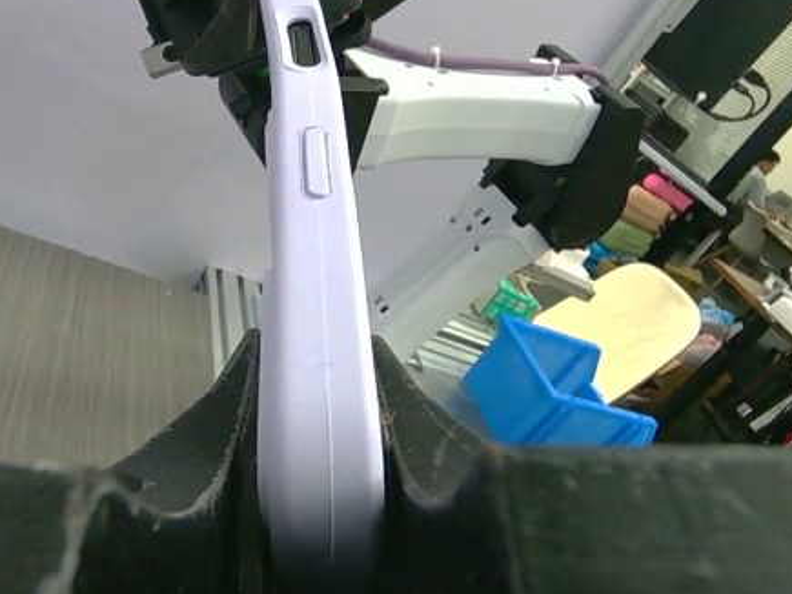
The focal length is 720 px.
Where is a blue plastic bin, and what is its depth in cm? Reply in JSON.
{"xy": [530, 383], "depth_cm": 87.5}
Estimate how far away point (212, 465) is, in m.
0.078
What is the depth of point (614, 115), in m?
0.469
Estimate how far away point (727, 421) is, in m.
3.656
